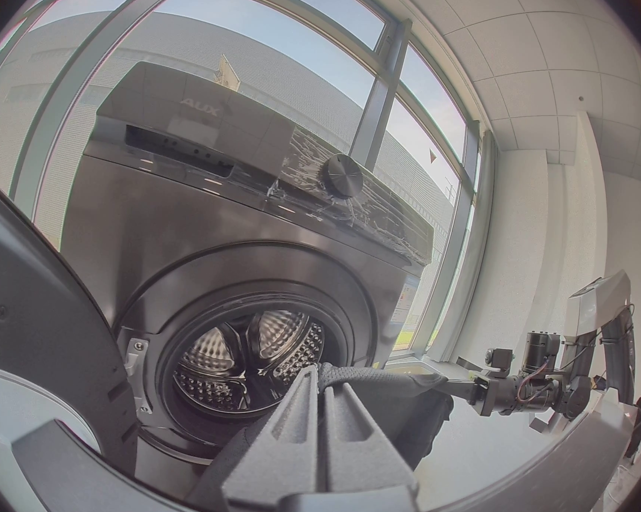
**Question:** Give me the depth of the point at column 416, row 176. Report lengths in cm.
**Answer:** It's about 140.3cm away.

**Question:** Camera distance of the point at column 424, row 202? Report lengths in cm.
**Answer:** Maybe 151.3cm.

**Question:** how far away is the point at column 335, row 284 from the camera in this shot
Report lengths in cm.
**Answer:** Around 29.6cm.

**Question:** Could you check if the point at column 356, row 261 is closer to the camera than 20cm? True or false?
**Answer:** False.

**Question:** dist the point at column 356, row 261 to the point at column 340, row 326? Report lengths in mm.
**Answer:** Best guess: 117mm.

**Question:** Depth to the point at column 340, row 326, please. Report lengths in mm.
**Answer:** Its depth is about 320mm.

